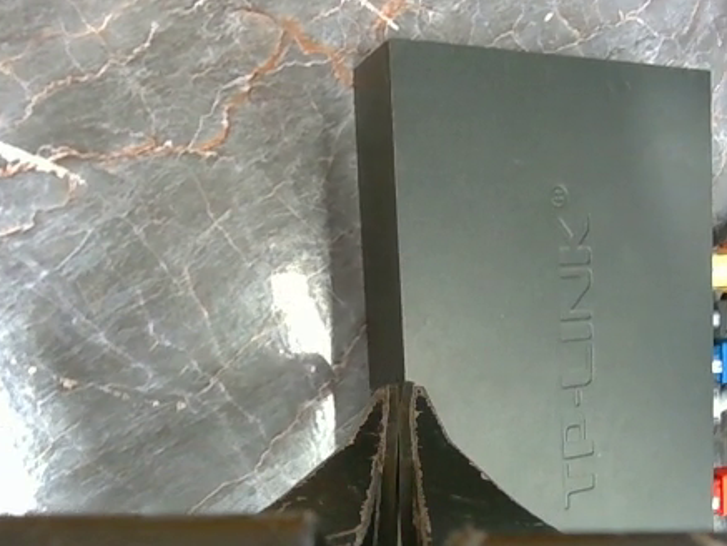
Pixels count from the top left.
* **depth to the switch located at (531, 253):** 6.4 inches
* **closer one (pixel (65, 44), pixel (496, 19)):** Pixel (65, 44)
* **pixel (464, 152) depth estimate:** 6.2 inches
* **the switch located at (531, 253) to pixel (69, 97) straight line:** 4.4 inches
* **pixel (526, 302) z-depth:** 6.4 inches
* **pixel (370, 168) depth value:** 6.3 inches
